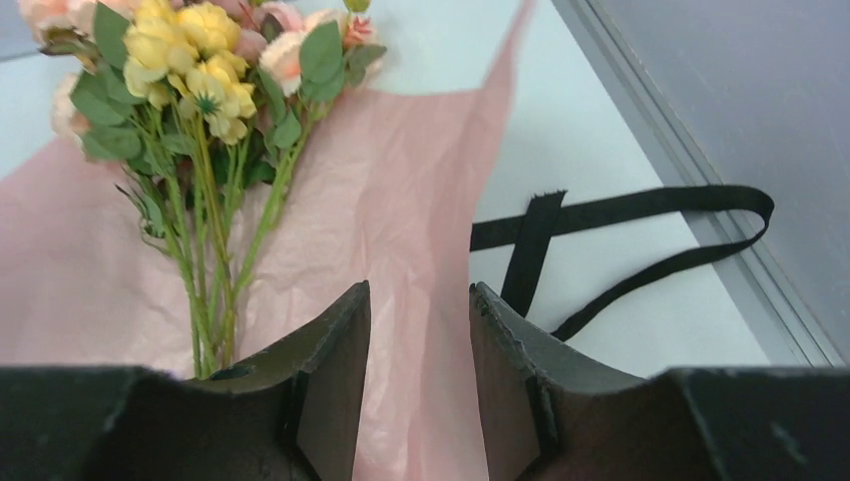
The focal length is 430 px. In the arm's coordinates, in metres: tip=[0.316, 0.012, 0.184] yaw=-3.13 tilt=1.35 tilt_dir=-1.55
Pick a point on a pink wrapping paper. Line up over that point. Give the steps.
Pink wrapping paper: pixel (397, 160)
Where the gripper would land: (433, 373)
Offset right in the image ≈ -0.030 m
Offset up in the image ≈ 0.183 m
Image right, in the arm's axes = (cos(yaw), sin(yaw)) = (cos(-3.13), sin(-3.13)) = (-1.000, -0.012)
Image up, in the arm's axes = (-sin(yaw), cos(yaw)) = (0.012, -1.000)
Move = offset right × image right + offset up × image up = -0.030 × (-1.000, -0.012) + 0.183 × (0.012, -1.000) = (0.032, -0.183) m
New position = tip + move = (0.316, 0.012) + (0.032, -0.183) = (0.348, -0.171) m
Distance to move = √(0.032² + (-0.183)²) = 0.186 m
Lined up before moving (within 0.02 m)? 0.186 ≥ 0.02, so no
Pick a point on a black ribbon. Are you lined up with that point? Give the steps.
Black ribbon: pixel (550, 220)
Where the gripper would land: (433, 373)
Offset right in the image ≈ 0.096 m
Offset up in the image ≈ 0.122 m
Image right, in the arm's axes = (cos(yaw), sin(yaw)) = (cos(-3.13), sin(-3.13)) = (-1.000, -0.012)
Image up, in the arm's axes = (-sin(yaw), cos(yaw)) = (0.012, -1.000)
Move = offset right × image right + offset up × image up = 0.096 × (-1.000, -0.012) + 0.122 × (0.012, -1.000) = (-0.095, -0.123) m
New position = tip + move = (0.316, 0.012) + (-0.095, -0.123) = (0.221, -0.111) m
Distance to move = √((-0.095)² + (-0.123)²) = 0.155 m
Lined up (within 0.02 m)? 0.155 ≥ 0.02, so no
